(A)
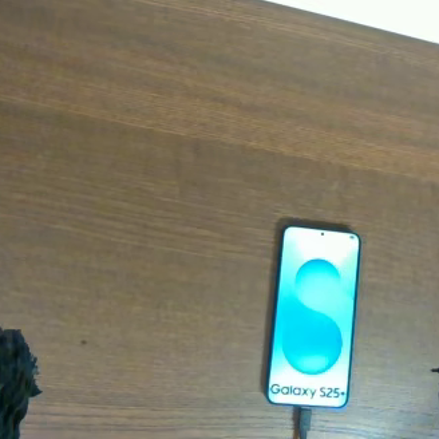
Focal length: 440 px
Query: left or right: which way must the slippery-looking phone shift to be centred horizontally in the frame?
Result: Left
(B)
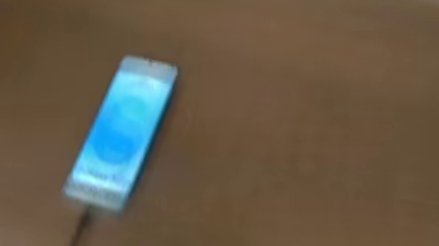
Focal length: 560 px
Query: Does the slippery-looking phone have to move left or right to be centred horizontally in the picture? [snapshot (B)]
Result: Right
